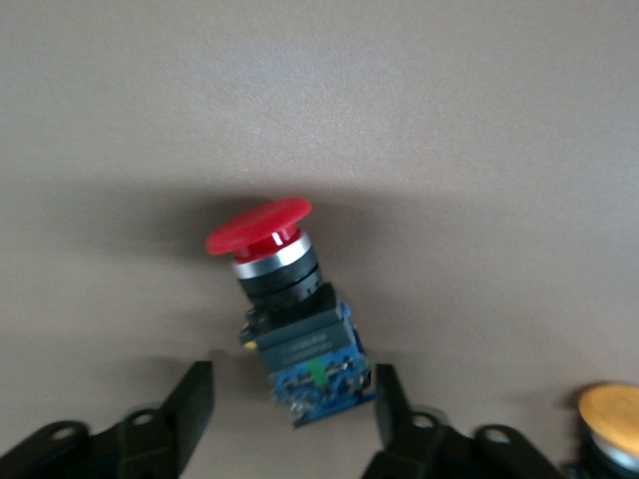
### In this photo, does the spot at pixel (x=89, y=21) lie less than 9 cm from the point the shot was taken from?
no

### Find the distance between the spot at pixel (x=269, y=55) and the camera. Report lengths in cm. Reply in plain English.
Along the camera's viewing axis, the spot at pixel (x=269, y=55) is 14.3 cm out.

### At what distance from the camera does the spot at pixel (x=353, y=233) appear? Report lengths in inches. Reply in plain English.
Along the camera's viewing axis, the spot at pixel (x=353, y=233) is 6.2 in out.

